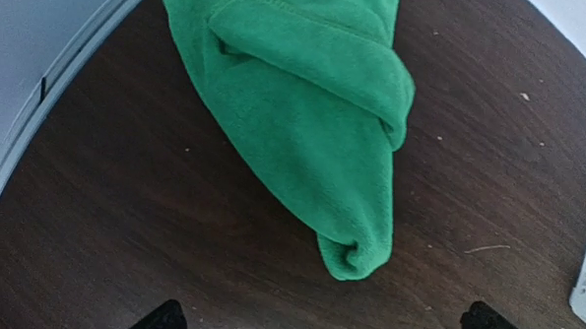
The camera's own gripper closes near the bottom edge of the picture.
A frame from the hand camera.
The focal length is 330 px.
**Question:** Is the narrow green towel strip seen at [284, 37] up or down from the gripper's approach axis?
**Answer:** up

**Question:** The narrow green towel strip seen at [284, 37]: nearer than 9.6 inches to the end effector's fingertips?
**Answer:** yes

